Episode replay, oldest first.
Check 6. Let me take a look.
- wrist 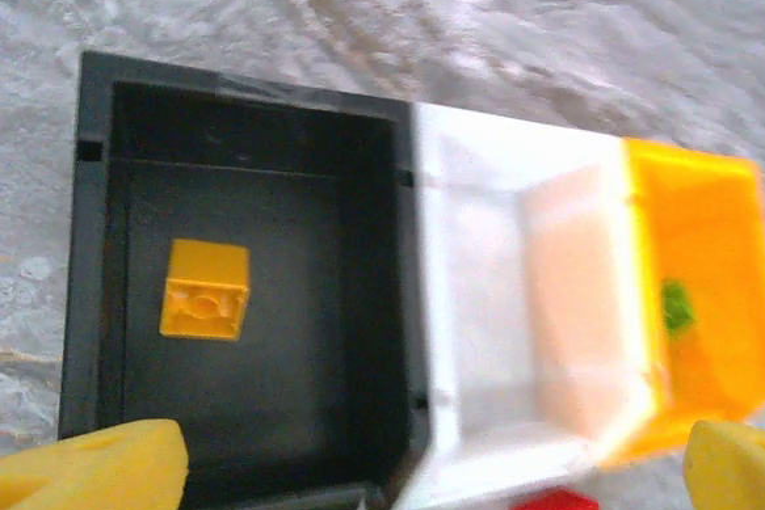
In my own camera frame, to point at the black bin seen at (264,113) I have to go up.
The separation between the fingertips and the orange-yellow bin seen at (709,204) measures 33 cm.
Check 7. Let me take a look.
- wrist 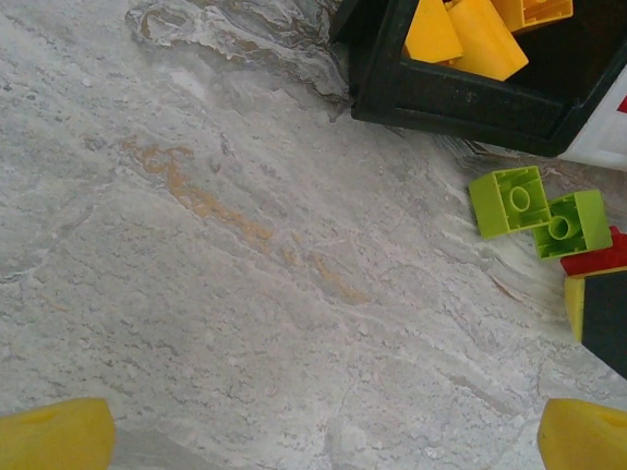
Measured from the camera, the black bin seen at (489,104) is 20 cm away.
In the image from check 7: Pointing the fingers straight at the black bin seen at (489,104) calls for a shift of 8 cm right and 5 cm up.
